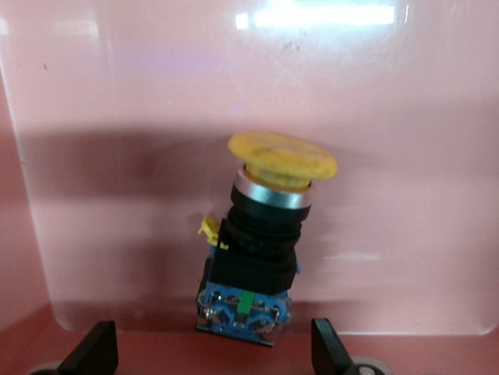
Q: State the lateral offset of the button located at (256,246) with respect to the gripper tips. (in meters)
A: 0.018 meters right
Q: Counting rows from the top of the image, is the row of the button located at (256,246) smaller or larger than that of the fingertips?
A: smaller
